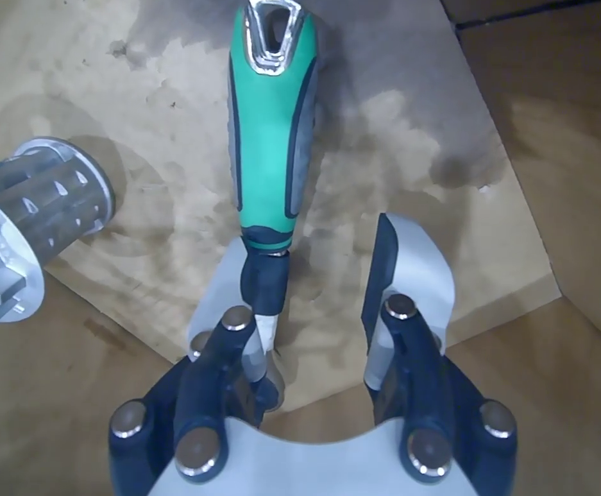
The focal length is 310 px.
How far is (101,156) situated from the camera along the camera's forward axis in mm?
131

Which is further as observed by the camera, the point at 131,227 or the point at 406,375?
the point at 131,227

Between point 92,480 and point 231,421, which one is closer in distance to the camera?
point 231,421

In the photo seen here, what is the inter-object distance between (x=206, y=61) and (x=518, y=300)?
18.8cm

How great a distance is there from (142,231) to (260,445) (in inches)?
4.76

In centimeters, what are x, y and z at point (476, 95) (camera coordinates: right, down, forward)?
(6.7, -5.8, 10.6)

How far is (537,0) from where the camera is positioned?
0.178 feet

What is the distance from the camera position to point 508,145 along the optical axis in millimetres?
112

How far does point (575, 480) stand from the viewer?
0.11 meters

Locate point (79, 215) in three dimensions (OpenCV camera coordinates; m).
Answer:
(-0.087, -0.012, 0.125)

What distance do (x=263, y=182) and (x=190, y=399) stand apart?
0.06 meters

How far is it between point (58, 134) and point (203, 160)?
0.06 metres

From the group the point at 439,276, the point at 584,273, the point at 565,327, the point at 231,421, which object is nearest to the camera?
the point at 231,421

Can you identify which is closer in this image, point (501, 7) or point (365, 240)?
point (501, 7)

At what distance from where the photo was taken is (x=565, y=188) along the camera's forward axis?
9.1cm

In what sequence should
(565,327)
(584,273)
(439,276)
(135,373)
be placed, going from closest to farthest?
(439,276), (584,273), (565,327), (135,373)

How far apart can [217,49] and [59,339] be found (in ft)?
0.52

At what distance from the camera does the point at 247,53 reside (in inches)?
3.14

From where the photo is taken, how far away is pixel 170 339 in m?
0.19

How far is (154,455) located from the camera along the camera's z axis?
6.7cm

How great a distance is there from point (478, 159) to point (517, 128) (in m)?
0.02

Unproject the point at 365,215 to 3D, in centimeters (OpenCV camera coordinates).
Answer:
(2.8, -1.4, 13.9)

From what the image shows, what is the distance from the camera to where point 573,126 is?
69 mm
